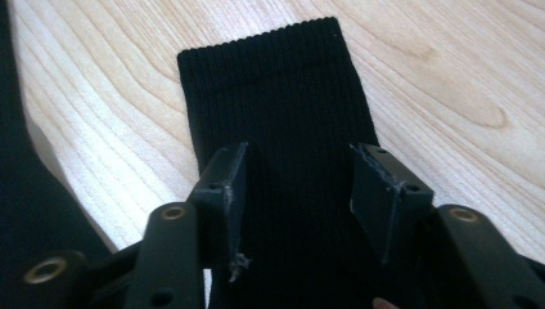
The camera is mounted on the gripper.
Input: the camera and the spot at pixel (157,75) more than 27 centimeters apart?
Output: nope
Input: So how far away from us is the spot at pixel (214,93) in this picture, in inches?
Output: 4.0 inches
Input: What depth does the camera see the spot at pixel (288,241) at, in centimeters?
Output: 9.1 centimeters
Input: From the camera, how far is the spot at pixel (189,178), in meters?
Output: 0.112 meters
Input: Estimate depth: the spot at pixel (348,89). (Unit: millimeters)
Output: 103 millimeters
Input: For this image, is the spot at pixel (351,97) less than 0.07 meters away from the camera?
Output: nope
